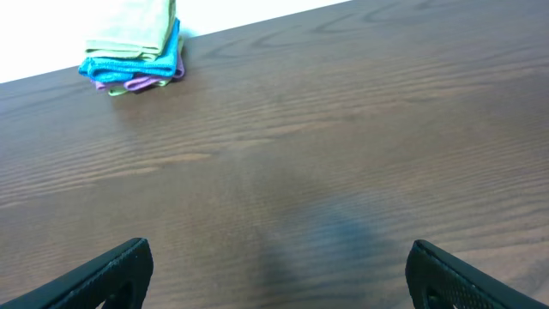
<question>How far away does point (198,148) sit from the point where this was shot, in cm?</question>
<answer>33 cm</answer>
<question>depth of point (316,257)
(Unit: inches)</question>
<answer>9 in</answer>
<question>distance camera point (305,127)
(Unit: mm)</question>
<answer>329 mm</answer>
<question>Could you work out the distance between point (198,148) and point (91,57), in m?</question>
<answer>0.21 m</answer>
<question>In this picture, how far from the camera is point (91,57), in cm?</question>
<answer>38 cm</answer>
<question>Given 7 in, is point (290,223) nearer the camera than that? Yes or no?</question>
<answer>No</answer>
